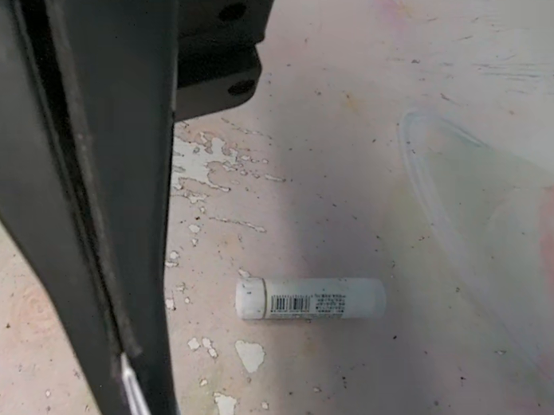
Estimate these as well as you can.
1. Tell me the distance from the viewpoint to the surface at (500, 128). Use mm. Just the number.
510
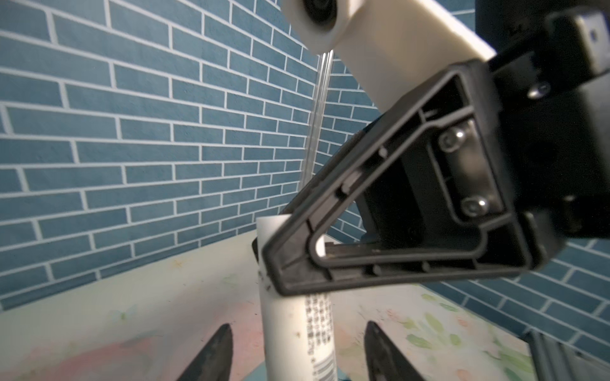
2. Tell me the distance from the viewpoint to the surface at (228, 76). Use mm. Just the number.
512
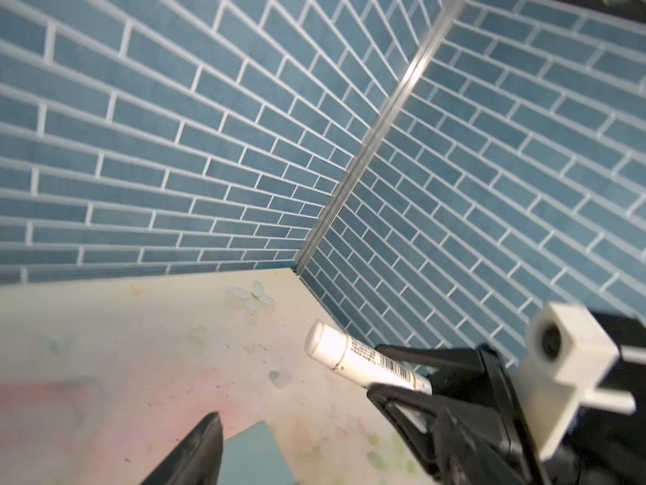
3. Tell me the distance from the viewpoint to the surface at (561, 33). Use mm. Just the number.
578
